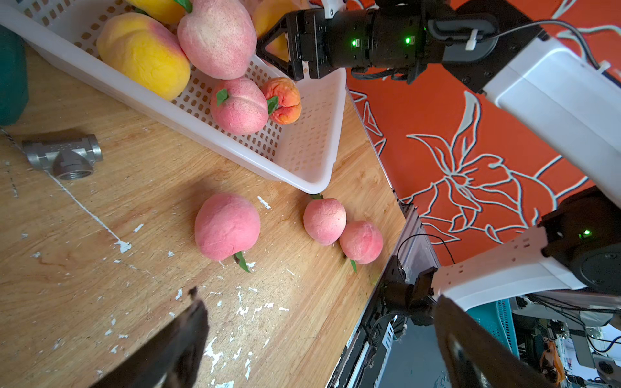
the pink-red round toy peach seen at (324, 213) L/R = right
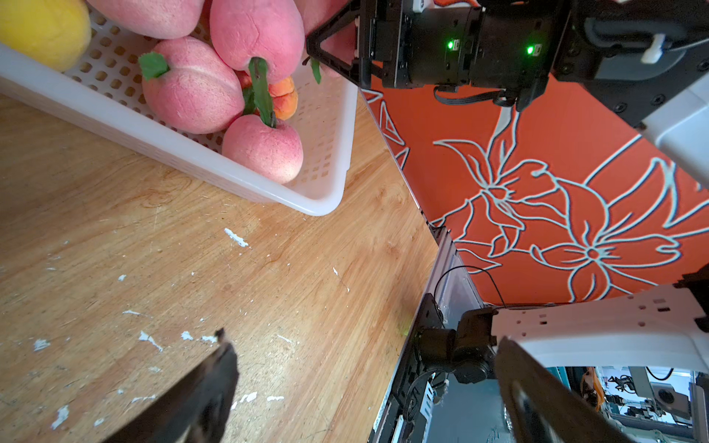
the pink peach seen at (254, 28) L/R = left
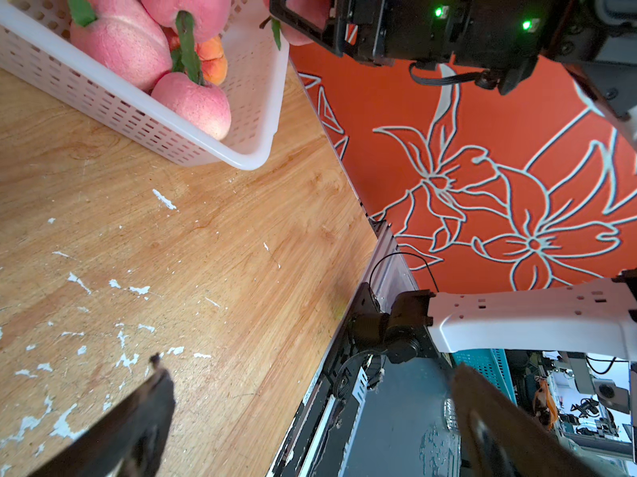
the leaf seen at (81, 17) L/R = left
